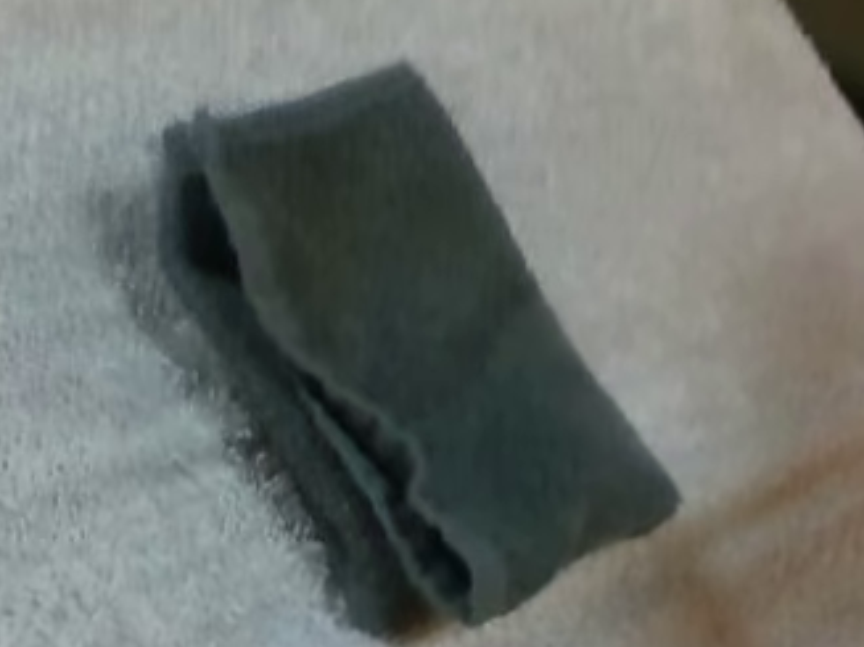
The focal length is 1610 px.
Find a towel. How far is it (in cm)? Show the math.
Location: (339, 249)
Edges: (262, 112), (535, 592)
Size in the image = √((535 - 262)² + (592 - 112)²) = 552 px
True size ≈ 14.6 cm
Depth = focal length × true size / size in the image = 1610 × 14.6 / 552 = 42.6 cm
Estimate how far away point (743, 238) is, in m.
0.564
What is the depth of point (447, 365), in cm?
43.1
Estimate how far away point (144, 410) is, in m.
0.398
